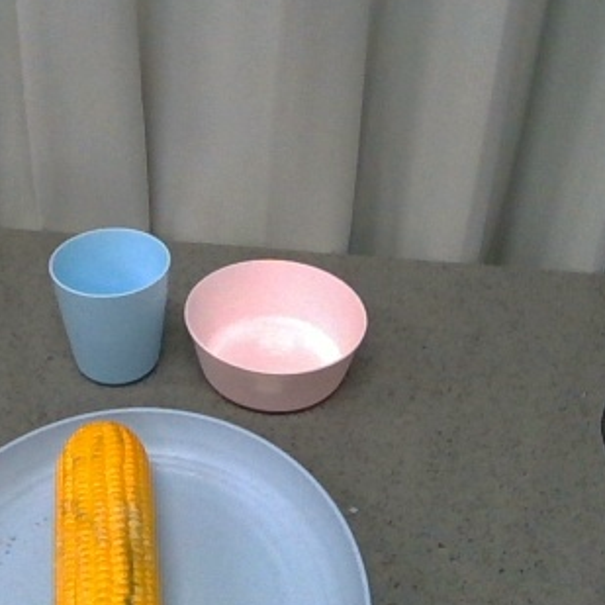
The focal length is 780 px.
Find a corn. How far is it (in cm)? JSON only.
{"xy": [106, 508], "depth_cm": 36.9}
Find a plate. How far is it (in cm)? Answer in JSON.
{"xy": [263, 566], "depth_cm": 39.4}
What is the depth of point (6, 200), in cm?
69.0
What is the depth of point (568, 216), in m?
0.636
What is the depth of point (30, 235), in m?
0.676
